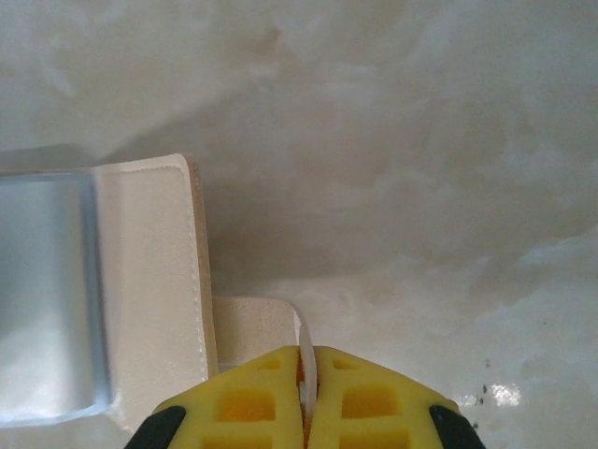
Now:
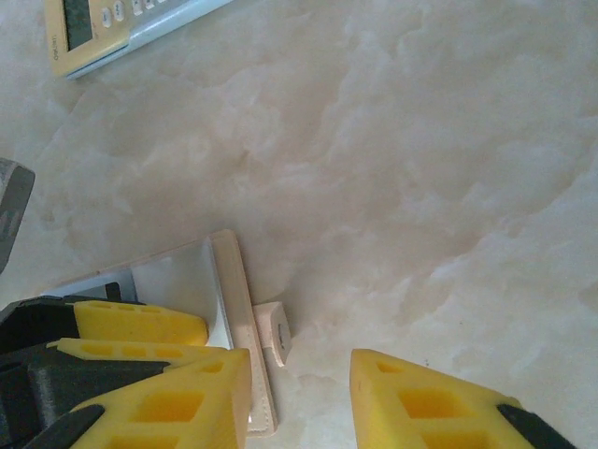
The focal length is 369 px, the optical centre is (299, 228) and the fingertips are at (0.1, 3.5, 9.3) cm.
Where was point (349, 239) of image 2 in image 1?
[417, 191]
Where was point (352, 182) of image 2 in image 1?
[439, 109]
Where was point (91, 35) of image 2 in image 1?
out of view
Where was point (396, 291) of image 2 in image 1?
[468, 271]
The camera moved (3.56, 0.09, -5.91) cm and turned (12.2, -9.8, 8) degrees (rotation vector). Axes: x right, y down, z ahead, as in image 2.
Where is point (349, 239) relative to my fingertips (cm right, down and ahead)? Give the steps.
Same point in image 1: (417, 191)
Lens distortion: small
Without the rotation = (417, 191) rotated by (-12.2, 9.8, -8) degrees = (489, 248)
Shift in x = 489 - 349 = 140 px
Pixels from centre = 489 - 299 = 190 px
Depth = (focal length * move right - pixels from centre * move ahead) / shift = (369 * 3.56 - 190 * (-5.91)) / 140 = (1313.64 - (-1122.9)) / 140 = 2436.54 / 140 = 17.4 cm
Right of the camera = (x - centre x) * depth / focal length = (349 - 299) * 17.4 / 369 = 2.4 cm
Down from the camera = (y - centre y) * depth / focal length = (239 - 228) * 17.4 / 369 = 0.5 cm
Offset = (right, down, depth) - fingertips = (2.4, 0.5, 17.4) - (0.1, 3.5, 9.3) = (2.3, -3.0, 8.1) cm
Would closing now pinch that exact spot? no
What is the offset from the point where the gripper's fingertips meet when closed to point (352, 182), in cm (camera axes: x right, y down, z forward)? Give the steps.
Same point in image 1: (439, 109)
Lens distortion: small
Without the rotation = (439, 109) rotated by (-12.2, 9.8, -8) degrees = (494, 162)
Shift in x = 494 - 352 = 142 px
Pixels from centre = 494 - 299 = 195 px
Depth = (focal length * move right - pixels from centre * move ahead) / shift = (369 * 3.56 - 195 * (-5.91)) / 142 = (1313.64 - (-1152.45)) / 142 = 2466.09 / 142 = 17.4 cm
Right of the camera = (x - centre x) * depth / focal length = (352 - 299) * 17.4 / 369 = 2.5 cm
Down from the camera = (y - centre y) * depth / focal length = (182 - 228) * 17.4 / 369 = -2.2 cm
Offset = (right, down, depth) - fingertips = (2.5, -2.2, 17.4) - (0.1, 3.5, 9.3) = (2.4, -5.7, 8.1) cm
Would closing now pinch that exact spot? no
